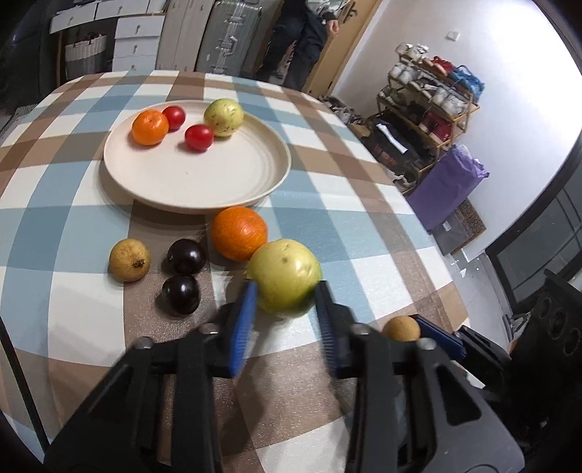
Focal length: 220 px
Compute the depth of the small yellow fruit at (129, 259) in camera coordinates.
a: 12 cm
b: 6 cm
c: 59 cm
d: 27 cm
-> a
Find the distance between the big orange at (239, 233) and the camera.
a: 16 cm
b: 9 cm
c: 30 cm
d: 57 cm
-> a
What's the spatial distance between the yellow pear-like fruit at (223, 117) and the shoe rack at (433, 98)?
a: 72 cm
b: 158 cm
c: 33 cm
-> b
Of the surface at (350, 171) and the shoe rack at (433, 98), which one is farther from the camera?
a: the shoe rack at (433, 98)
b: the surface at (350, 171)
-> a
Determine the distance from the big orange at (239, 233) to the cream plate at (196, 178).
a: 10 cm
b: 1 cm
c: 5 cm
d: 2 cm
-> a
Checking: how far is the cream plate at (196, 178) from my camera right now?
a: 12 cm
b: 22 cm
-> b
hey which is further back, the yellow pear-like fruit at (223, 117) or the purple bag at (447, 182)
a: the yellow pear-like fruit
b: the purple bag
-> b
